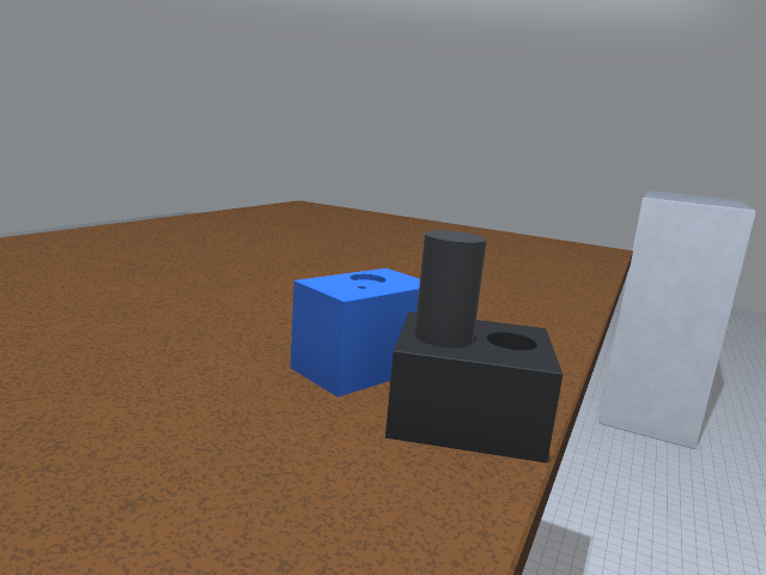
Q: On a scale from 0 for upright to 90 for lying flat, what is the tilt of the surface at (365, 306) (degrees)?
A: 0°.
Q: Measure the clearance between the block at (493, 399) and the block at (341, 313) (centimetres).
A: 0.9 cm.
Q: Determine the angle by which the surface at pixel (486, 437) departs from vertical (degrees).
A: 0°.
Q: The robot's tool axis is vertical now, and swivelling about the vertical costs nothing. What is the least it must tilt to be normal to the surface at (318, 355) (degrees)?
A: 90°.
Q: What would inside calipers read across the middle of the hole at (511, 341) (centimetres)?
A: 3.2 cm.
